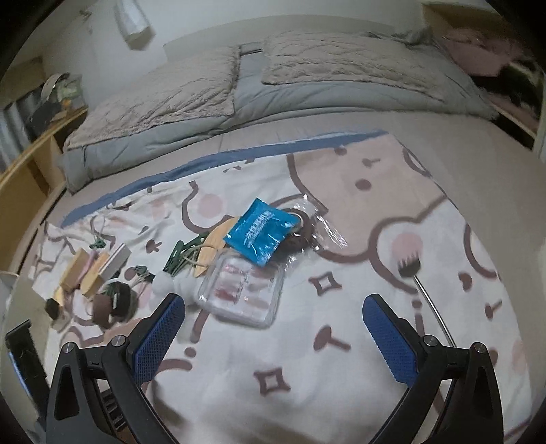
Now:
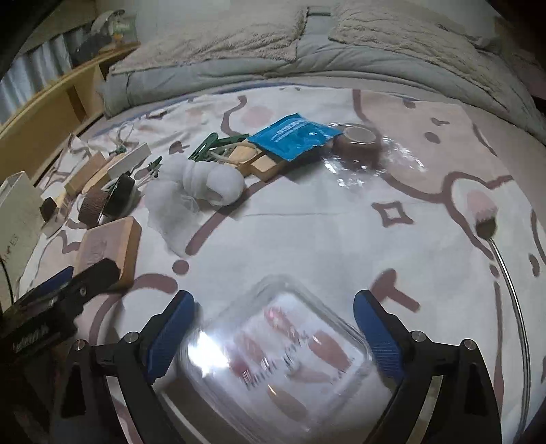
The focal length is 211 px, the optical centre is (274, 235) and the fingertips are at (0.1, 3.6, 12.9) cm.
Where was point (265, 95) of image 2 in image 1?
[212, 180]
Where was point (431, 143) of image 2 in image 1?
[361, 192]
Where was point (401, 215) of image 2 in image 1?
[332, 283]
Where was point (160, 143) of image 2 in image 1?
[136, 241]
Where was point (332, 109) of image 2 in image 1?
[272, 182]
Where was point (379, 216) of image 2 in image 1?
[314, 287]
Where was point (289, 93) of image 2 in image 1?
[232, 175]
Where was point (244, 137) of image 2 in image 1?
[205, 235]
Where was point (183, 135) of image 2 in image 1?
[154, 232]
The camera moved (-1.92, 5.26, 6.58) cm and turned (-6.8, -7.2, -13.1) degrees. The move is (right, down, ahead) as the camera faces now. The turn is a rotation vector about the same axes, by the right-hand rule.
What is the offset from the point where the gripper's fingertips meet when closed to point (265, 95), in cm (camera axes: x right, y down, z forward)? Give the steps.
Match in image 1: (212, 180)
Lens distortion: too large to triangulate
Estimated depth ≈ 24.4 cm
Right of the camera ≈ -1.2 cm
Down from the camera ≈ -19.2 cm
Offset = (right, down, depth) − fingertips = (-1.2, -19.2, 24.4) − (0.1, 3.6, 12.9) = (-1.3, -22.8, 11.5) cm
Between the fingers? no
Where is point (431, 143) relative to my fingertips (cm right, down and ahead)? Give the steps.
Match in image 1: (361, 192)
Lens distortion: too large to triangulate
Estimated depth ≈ 18.5 cm
Right of the camera ≈ 18.9 cm
Down from the camera ≈ -11.1 cm
Offset = (right, down, depth) − fingertips = (18.9, -11.1, 18.5) − (0.1, 3.6, 12.9) = (18.8, -14.7, 5.6) cm
Between the fingers? no
